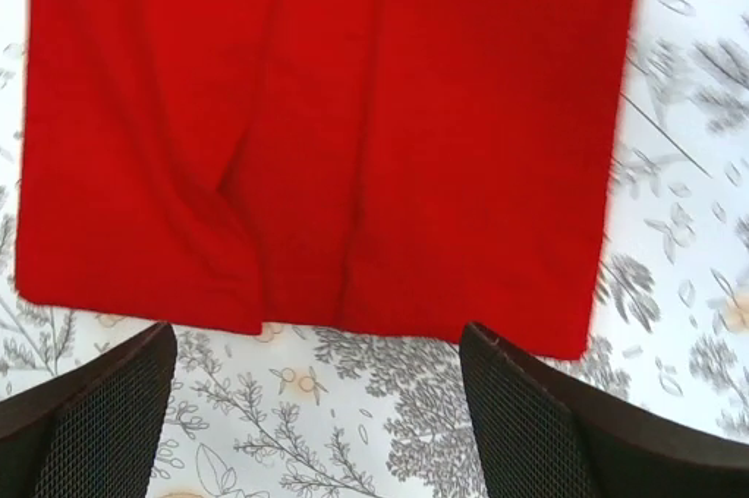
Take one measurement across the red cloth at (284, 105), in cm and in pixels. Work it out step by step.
True size ~ 23.7 cm
Endpoints: (29, 86), (613, 131)
Size in the image = sqrt((613 - 29)**2 + (131 - 86)**2) = 586 px
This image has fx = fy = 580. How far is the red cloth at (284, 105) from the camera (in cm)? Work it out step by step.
Depth = focal length * true size / size in the image = 580 * 23.7 / 586 = 23.5 cm
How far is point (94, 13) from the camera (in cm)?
23.2
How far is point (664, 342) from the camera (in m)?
0.234
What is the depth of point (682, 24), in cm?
21.7
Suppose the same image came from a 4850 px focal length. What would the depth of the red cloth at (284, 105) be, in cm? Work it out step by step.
Depth = focal length * true size / size in the image = 4850 * 23.7 / 586 = 196.2 cm
